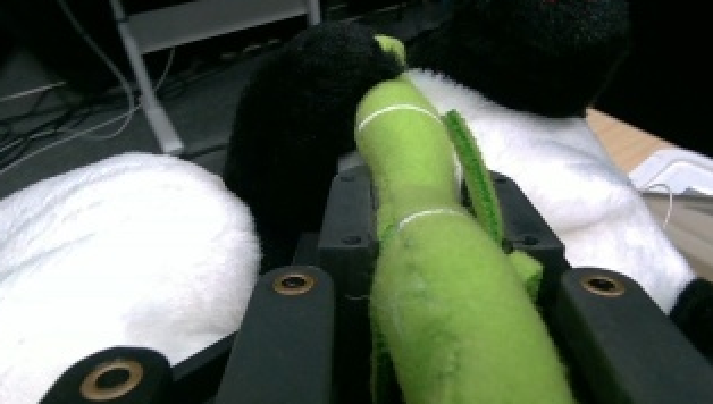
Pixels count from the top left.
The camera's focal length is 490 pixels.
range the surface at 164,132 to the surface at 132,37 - 0.4 m
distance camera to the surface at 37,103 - 2.0 m
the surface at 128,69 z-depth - 2.0 m
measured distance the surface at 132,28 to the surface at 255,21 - 0.5 m
